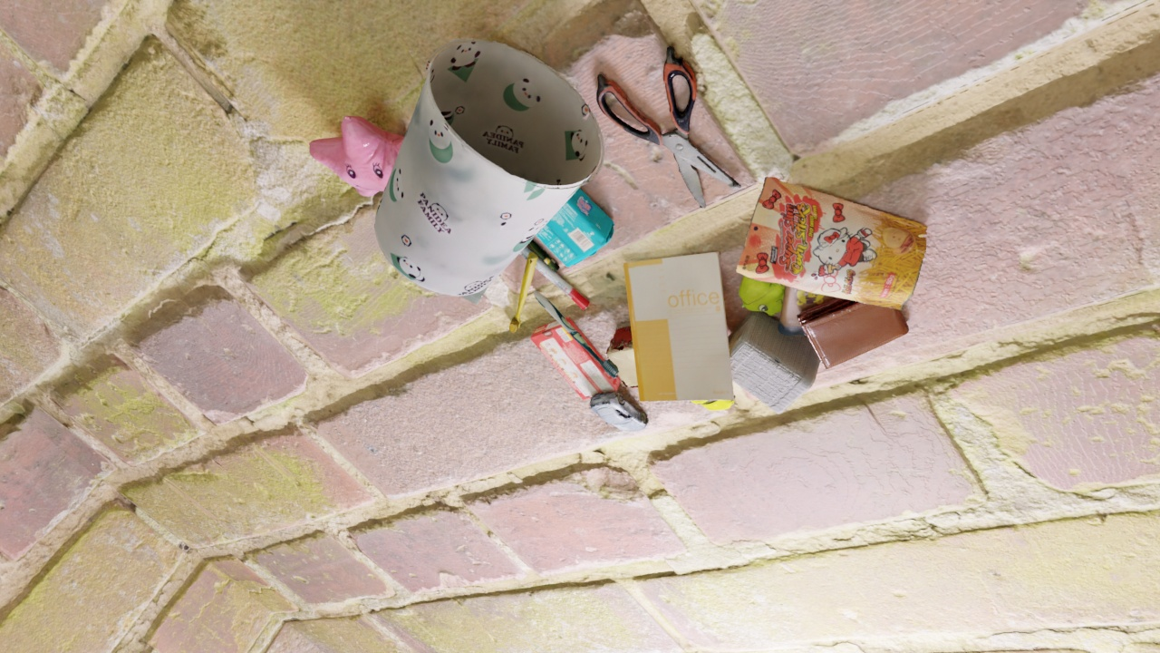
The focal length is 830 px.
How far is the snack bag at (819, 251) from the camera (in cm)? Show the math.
Edges: (750, 225), (918, 275)
Real span ≈ 21.7 cm
Apparent span = √((918 − 750)² + (275 − 225)²) = 175 px
Distance = focal length × real span / apparent span = 830 × 21.7 / 175 = 102.9 cm
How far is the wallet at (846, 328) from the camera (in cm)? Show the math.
Edges: (814, 349), (901, 311)
Real span ≈ 12.5 cm
Apparent span = √((901 − 814)² + (349 − 311)²) = 95 px
Distance = focal length × real span / apparent span = 830 × 12.5 / 95 = 109.2 cm
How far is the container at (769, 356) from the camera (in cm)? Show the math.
Edges: (733, 332), (810, 387)
Real span ≈ 13.4 cm
Apparent span = √((810 − 733)² + (387 − 332)²) = 95 px
Distance = focal length × real span / apparent span = 830 × 13.4 / 95 = 117.1 cm
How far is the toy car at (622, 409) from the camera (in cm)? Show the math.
Edges: (595, 394), (641, 429)
Real span ≈ 9.7 cm
Apparent span = √((641 − 595)² + (429 − 394)²) = 58 px
Distance = focal length × real span / apparent span = 830 × 9.7 / 58 = 138.8 cm
